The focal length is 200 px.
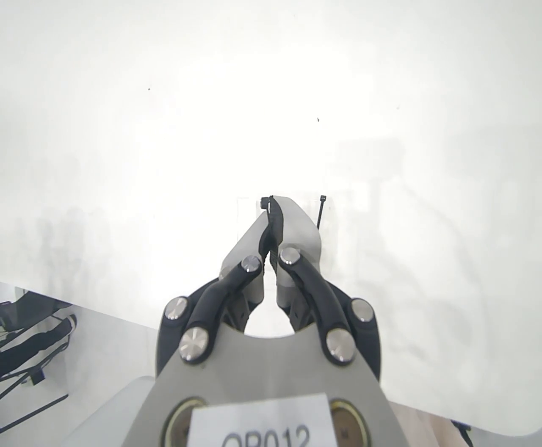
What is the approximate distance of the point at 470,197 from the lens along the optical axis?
164 millimetres

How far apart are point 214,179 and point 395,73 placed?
0.705 feet

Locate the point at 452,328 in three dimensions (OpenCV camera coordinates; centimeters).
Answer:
(16.2, 10.7, 17.4)

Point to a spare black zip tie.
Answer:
(321, 212)

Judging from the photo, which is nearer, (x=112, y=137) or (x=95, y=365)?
(x=112, y=137)

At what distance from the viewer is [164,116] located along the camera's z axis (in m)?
0.261

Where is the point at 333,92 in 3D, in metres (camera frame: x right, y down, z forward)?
(0.059, -0.121, 0.192)

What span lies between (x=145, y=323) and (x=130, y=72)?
0.383m

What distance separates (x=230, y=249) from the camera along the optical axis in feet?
0.798

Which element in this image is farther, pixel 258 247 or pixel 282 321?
pixel 282 321

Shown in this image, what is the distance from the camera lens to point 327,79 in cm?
19.2

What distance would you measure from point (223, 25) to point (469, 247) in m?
0.344

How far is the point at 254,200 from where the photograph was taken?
228 mm

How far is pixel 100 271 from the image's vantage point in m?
0.328

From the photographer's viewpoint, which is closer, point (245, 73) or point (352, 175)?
point (352, 175)

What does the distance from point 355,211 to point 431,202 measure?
0.063 meters

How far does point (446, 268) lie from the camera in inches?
6.81

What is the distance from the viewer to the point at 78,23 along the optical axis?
11.62 inches
